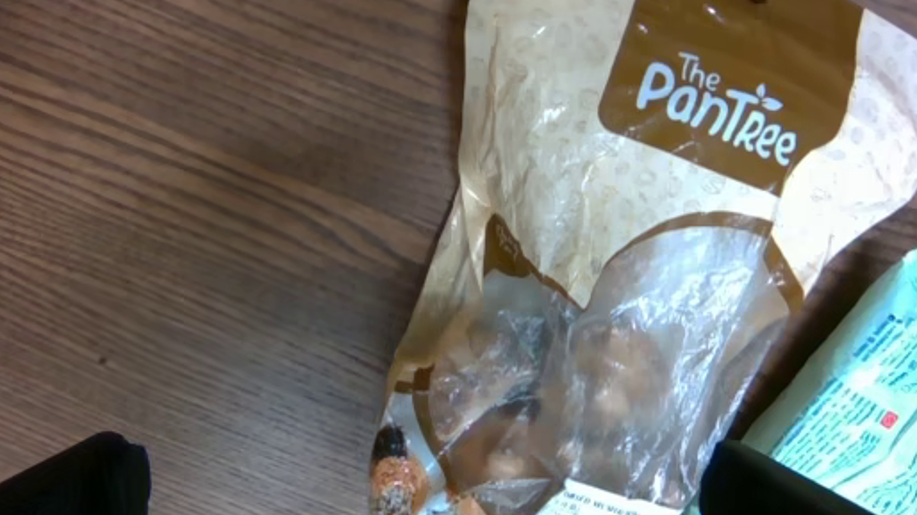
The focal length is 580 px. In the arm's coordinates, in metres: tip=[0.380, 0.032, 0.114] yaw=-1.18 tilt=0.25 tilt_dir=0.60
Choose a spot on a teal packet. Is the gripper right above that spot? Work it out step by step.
Teal packet: at (869, 425)
Going straight down, the gripper lands at: (428, 289)
Gap right in the image ≈ 0.145 m
Gap up in the image ≈ -0.036 m
Image right, in the arm's axes = (cos(yaw), sin(yaw)) = (cos(-1.18), sin(-1.18)) = (0.381, -0.925)
Image up, in the arm's axes = (-sin(yaw), cos(yaw)) = (0.925, 0.381)
Move = gap right * image right + gap up * image up = 0.145 * (0.381, -0.925) + (-0.036) * (0.925, 0.381) = (0.022, -0.148) m
New position = tip + move = (0.380, 0.032) + (0.022, -0.148) = (0.402, -0.116) m
Length of the move = sqrt(0.022^2 + (-0.148)^2) = 0.150 m
Lined up (within 0.02 m)? 0.150 >= 0.02, so no
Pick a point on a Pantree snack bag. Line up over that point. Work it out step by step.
Pantree snack bag: at (707, 111)
Going straight down, the gripper lands at: (428, 289)
Gap right in the image ≈ 0.076 m
Gap up in the image ≈ 0.062 m
Image right, in the arm's axes = (cos(yaw), sin(yaw)) = (cos(-1.18), sin(-1.18)) = (0.381, -0.925)
Image up, in the arm's axes = (-sin(yaw), cos(yaw)) = (0.925, 0.381)
Move = gap right * image right + gap up * image up = 0.076 * (0.381, -0.925) + 0.062 * (0.925, 0.381) = (0.086, -0.047) m
New position = tip + move = (0.380, 0.032) + (0.086, -0.047) = (0.466, -0.015) m
Length of the move = sqrt(0.086^2 + (-0.047)^2) = 0.098 m
Lined up to begin with (within 0.02 m)? 0.098 >= 0.02, so no
